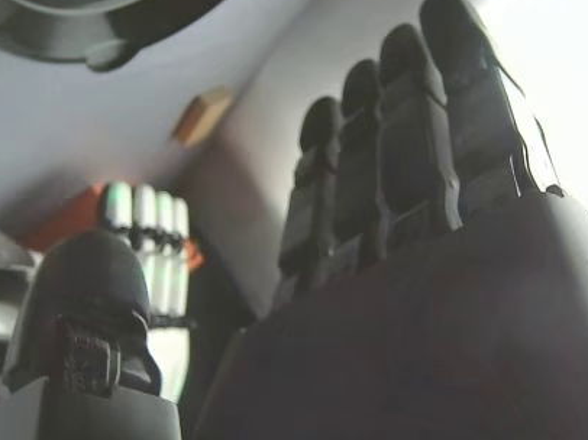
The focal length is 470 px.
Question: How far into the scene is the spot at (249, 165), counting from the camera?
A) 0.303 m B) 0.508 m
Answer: B)

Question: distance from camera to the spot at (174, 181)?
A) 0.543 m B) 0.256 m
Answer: A)

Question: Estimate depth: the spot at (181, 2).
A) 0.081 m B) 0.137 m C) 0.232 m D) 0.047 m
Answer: C)

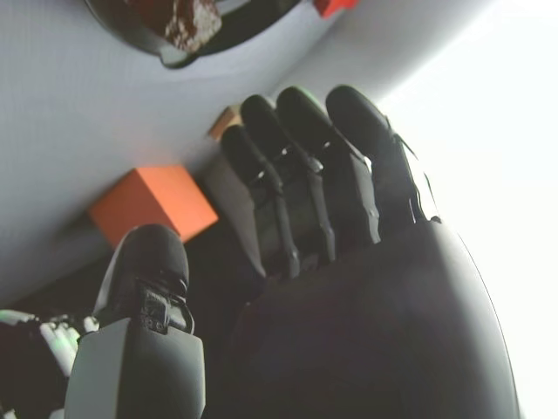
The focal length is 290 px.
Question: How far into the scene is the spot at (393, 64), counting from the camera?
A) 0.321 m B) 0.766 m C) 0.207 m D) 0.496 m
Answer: A)

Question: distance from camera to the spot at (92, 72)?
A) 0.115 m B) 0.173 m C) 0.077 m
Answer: B)

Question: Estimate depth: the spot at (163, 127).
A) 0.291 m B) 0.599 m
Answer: A)

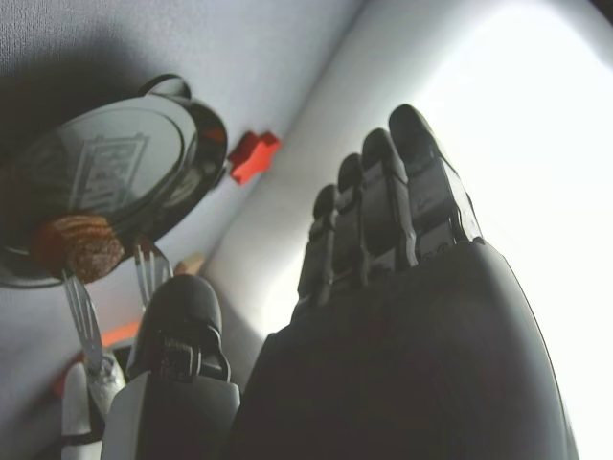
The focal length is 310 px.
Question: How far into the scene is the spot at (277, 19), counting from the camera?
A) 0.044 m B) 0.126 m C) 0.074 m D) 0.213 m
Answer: D)

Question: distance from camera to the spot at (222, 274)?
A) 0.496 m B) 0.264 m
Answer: A)

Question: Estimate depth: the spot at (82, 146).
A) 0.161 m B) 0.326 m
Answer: A)

